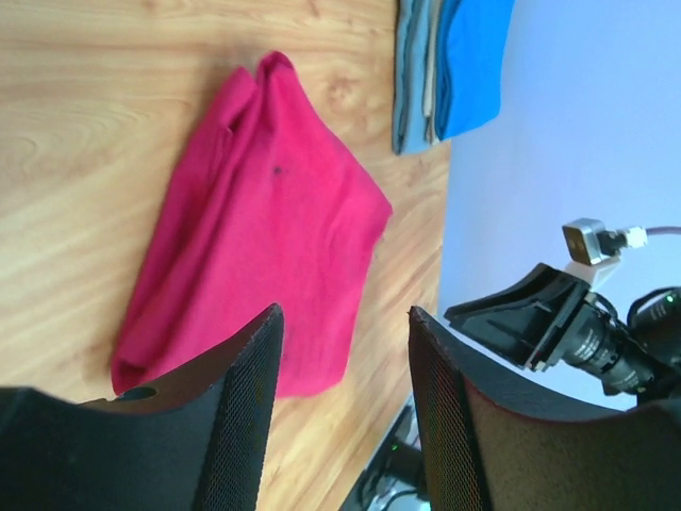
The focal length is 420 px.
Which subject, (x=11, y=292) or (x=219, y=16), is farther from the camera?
(x=219, y=16)

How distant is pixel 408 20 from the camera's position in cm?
43.6

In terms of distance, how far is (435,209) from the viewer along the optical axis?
0.703 m

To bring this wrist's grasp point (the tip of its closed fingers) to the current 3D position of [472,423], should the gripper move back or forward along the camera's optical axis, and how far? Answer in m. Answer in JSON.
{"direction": "back", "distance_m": 0.077}

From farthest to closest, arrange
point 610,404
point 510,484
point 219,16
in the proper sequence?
point 610,404 > point 219,16 > point 510,484

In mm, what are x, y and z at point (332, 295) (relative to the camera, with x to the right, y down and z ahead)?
(-14, 33, 374)

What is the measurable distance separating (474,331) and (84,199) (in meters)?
0.341

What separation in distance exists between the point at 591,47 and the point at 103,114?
0.668 metres

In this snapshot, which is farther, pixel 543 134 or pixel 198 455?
pixel 543 134

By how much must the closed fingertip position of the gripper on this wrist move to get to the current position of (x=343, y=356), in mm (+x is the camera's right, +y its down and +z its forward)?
(-3, 74, 254)

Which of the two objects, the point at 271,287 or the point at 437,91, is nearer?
the point at 271,287

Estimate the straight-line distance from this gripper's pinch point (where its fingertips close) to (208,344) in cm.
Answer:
13.0

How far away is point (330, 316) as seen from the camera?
375 millimetres

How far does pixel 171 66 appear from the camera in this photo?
8.85 inches

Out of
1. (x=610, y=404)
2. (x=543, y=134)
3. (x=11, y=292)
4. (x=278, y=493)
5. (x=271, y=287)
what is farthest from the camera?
(x=610, y=404)

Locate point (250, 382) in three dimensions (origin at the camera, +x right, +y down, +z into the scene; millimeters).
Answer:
(-23, 29, 98)

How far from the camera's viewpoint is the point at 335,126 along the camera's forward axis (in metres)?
0.382

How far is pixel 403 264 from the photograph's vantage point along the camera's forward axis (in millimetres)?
621

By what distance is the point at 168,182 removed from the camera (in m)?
0.239

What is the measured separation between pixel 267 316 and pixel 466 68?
0.473m

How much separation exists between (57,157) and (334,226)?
21.8 centimetres

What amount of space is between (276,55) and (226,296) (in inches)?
6.02

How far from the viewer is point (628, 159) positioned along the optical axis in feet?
2.076

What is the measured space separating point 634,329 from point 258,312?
0.350 m

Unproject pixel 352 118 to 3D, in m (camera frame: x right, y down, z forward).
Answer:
(0.005, -0.136, 0.405)

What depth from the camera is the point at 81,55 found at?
18.5 centimetres

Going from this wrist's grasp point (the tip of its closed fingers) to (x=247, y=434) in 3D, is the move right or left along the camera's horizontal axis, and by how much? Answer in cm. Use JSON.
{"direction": "left", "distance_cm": 2.2}
